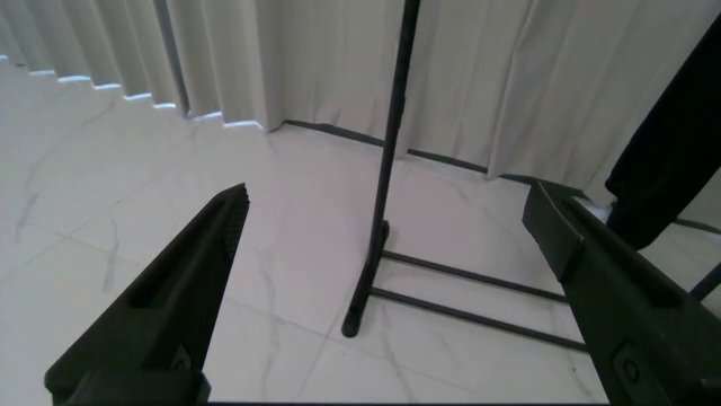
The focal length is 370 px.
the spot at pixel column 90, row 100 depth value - 164.7 cm.
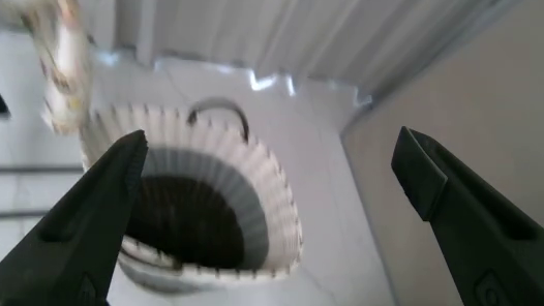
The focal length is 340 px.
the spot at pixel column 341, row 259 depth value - 123.2 cm.
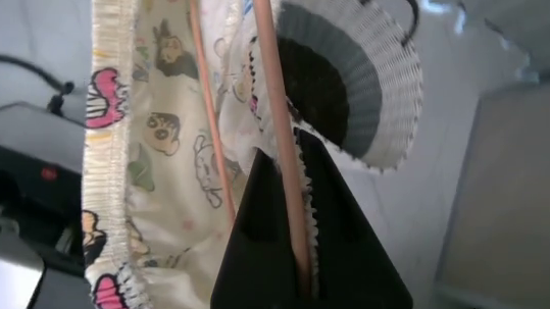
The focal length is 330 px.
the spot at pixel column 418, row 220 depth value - 124.6 cm.
